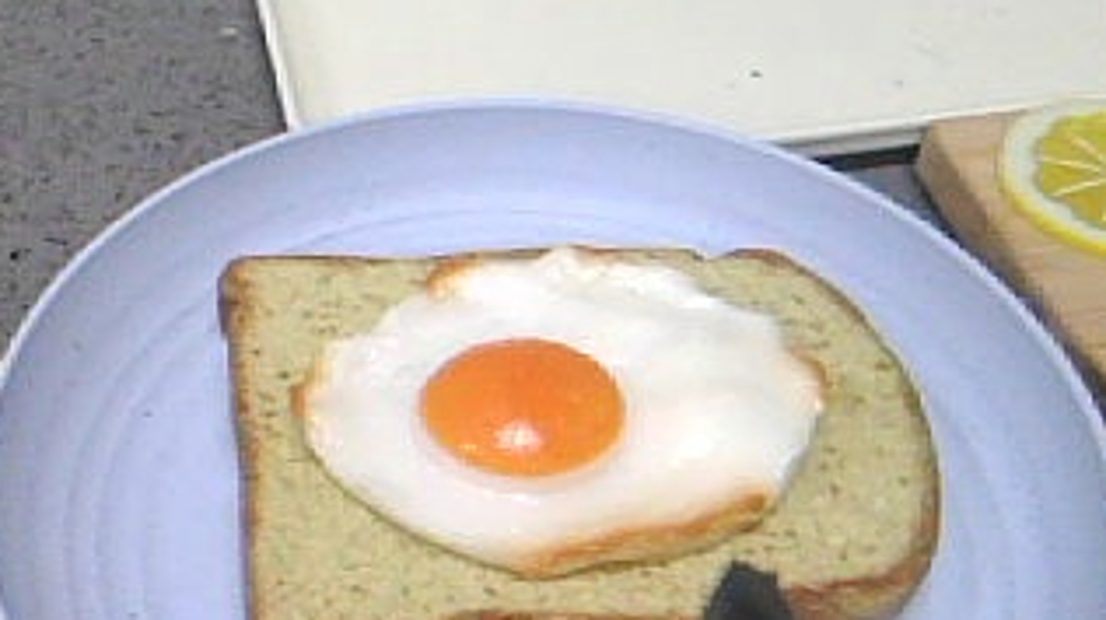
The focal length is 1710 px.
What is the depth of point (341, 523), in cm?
33.6
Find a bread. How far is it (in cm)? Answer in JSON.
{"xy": [365, 611], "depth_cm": 32.2}
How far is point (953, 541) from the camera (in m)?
0.354
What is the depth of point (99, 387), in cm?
37.7
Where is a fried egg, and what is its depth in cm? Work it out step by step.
Pixel: (561, 411)
Endpoints: (383, 319), (765, 510)
Apparent size = √((765 - 383)² + (510 - 319)²) = 427 px
Actual size ≈ 9.0 cm
Distance = focal length · actual size / apparent size = 1710 · 9.0 / 427 = 36.0 cm
